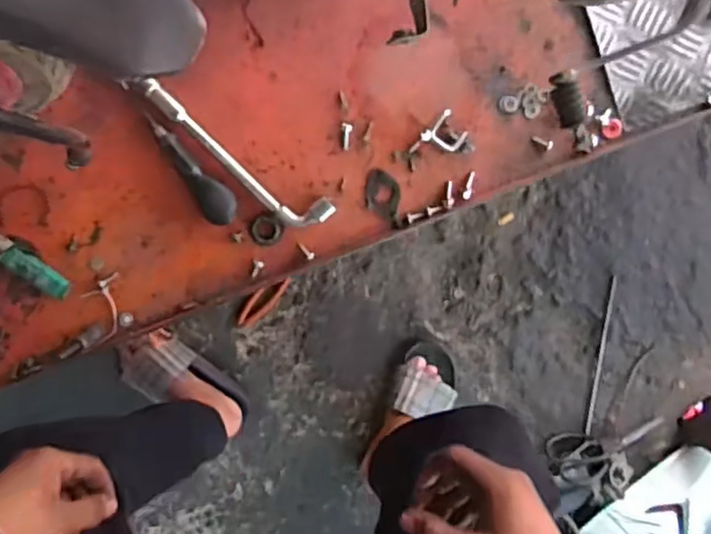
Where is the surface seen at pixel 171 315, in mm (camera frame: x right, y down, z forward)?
(-196, 51, 698)

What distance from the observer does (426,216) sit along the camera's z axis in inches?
26.38

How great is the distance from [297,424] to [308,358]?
0.117 metres

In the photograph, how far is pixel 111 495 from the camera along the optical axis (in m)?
0.547

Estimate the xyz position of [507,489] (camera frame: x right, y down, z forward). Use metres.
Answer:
(0.105, 0.154, 0.469)

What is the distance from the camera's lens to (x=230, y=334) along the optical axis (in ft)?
3.675

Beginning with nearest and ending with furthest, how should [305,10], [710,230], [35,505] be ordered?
[35,505] → [305,10] → [710,230]

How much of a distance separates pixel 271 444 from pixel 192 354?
0.215m

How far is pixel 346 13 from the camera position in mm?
643

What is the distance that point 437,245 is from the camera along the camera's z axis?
1.116 meters

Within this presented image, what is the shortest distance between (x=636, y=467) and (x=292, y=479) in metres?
0.585

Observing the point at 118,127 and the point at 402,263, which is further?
the point at 402,263

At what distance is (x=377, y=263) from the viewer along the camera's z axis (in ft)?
3.671

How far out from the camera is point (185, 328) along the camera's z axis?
1.114 meters

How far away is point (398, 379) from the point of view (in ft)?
3.614

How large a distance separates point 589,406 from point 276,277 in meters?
0.713

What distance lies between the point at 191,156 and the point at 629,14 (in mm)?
452

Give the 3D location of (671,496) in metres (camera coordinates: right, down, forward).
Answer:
(0.511, 0.371, 1.103)

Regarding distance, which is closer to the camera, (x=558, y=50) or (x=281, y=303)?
(x=558, y=50)

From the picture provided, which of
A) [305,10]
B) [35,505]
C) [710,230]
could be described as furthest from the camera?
[710,230]

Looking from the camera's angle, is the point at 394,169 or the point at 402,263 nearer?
the point at 394,169

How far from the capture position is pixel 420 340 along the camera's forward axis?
112.8cm

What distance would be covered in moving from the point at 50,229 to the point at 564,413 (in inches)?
34.71
